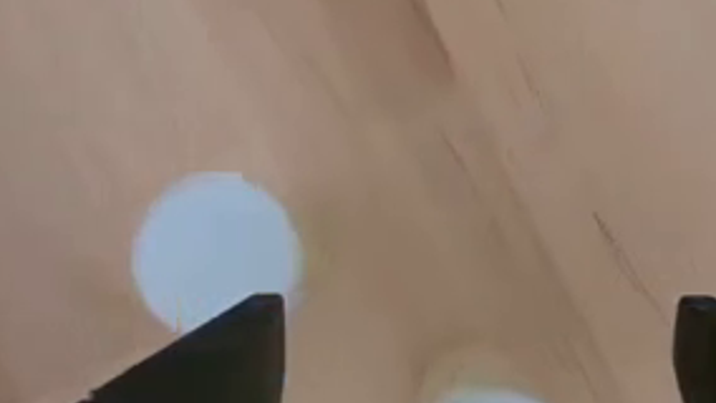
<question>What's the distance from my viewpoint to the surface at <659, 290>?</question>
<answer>About 18.5cm</answer>
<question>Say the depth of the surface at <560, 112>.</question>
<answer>About 18.7cm</answer>
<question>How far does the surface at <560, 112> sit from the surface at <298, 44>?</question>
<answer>About 6.3cm</answer>
